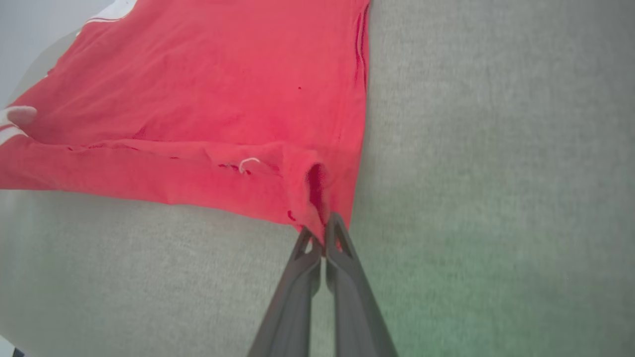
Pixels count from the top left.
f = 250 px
Q1. Check: the garment at (198, 98) nearer than 0.31 m to camera? Write 1 for yes and 0 for no.
A1. 1

Q2. I want to know how far the spot at pixel (373, 165) is from the camera. Round it.
A2. Depth: 0.15 m.

Q3. Quick check: how far is the spot at pixel (373, 165) from the spot at pixel (533, 128)? Round it.
A3. Just about 0.09 m.

